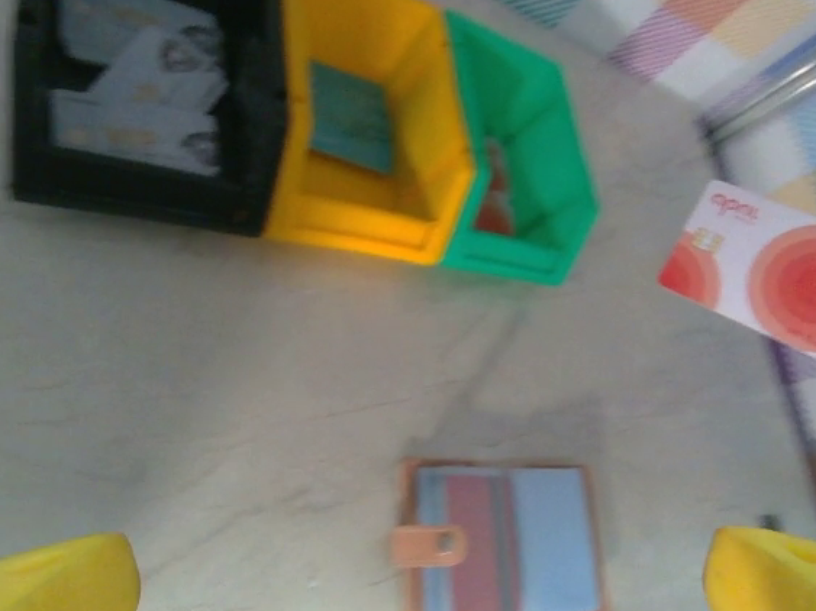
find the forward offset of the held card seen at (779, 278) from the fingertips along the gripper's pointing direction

6.3 inches along the approach axis.

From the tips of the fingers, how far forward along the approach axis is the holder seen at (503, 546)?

Approx. 8.0 inches.

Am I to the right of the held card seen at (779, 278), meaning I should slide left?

nope

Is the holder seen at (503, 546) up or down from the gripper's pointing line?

Move the gripper down.

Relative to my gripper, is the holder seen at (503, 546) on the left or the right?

Easy: right.

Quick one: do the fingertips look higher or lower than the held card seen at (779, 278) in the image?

The fingertips are lower in the image.

